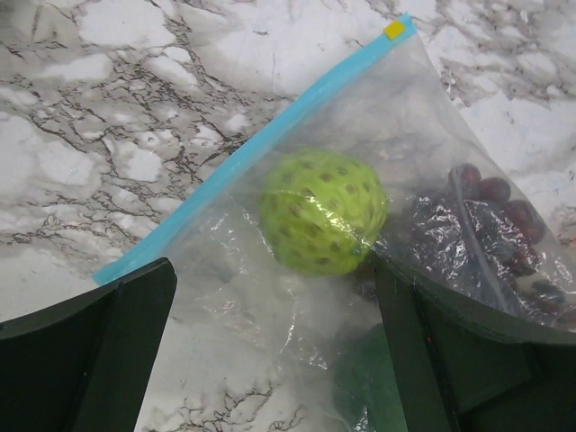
Which direction, left or right, is a sideways-moving arm going if it passes over the blue zip strip at pixel column 150, row 247 before the light green ball at pixel column 325, row 200?
A. right B. left
-> A. right
Would the blue zip strip at pixel column 150, row 247 survive a crop that discards the left half of the image?
A. no B. yes
-> A. no
